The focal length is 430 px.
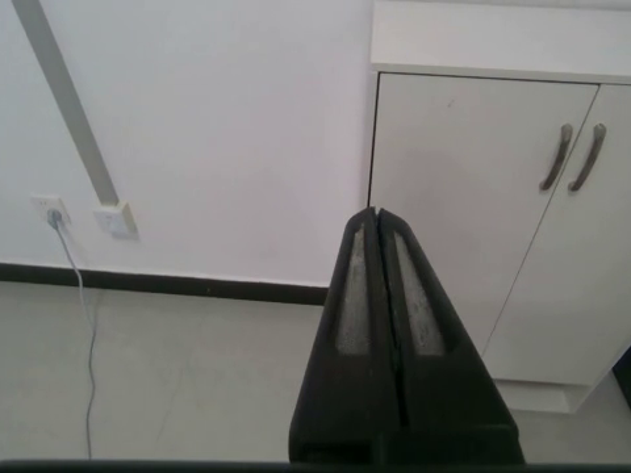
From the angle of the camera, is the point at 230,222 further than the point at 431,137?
Yes

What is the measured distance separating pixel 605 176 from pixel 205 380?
0.810m

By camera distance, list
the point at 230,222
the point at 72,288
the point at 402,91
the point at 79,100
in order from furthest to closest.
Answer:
the point at 72,288 → the point at 230,222 → the point at 79,100 → the point at 402,91

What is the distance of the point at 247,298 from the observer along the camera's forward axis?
106.8 cm

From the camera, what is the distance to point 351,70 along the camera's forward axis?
0.678 m

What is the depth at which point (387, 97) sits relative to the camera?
43.1 centimetres

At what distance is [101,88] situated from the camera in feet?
2.463

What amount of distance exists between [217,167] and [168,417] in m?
0.500

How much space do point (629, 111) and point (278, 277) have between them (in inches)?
29.78

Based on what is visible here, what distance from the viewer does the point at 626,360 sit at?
85.6cm

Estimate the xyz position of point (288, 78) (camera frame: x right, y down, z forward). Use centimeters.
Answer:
(-4.2, -25.3, 70.3)

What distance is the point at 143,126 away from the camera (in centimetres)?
79.0

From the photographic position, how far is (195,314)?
1.044 metres

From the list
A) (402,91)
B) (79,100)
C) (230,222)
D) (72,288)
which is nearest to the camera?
(402,91)

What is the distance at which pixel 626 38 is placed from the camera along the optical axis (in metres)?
0.483

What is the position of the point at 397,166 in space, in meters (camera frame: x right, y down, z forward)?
(0.093, -0.079, 0.485)

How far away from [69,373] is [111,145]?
496mm

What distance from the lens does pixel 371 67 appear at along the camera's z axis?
412 millimetres

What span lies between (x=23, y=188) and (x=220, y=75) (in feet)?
1.688

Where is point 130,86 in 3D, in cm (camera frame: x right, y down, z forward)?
(-30.3, -24.8, 74.1)

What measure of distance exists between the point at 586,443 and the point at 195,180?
3.033 feet

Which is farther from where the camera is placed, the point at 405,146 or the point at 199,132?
the point at 199,132
